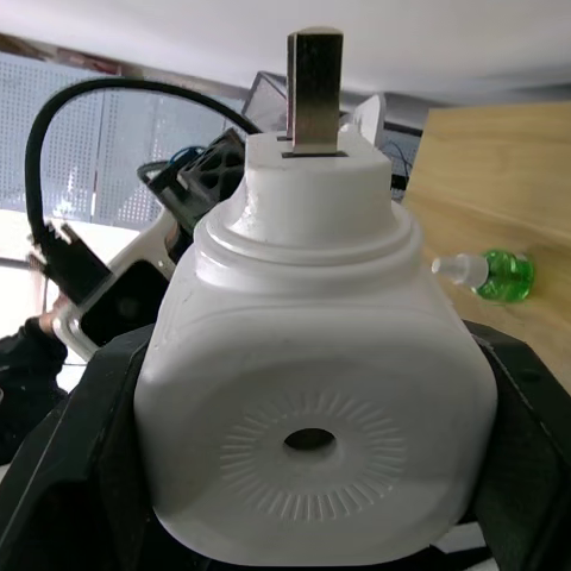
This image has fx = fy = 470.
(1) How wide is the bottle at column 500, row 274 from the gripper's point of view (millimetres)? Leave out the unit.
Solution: 41
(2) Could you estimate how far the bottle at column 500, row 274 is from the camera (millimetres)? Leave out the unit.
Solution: 411
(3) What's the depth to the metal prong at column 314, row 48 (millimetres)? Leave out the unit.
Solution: 68
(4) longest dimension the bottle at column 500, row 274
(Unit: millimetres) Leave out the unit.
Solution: 91
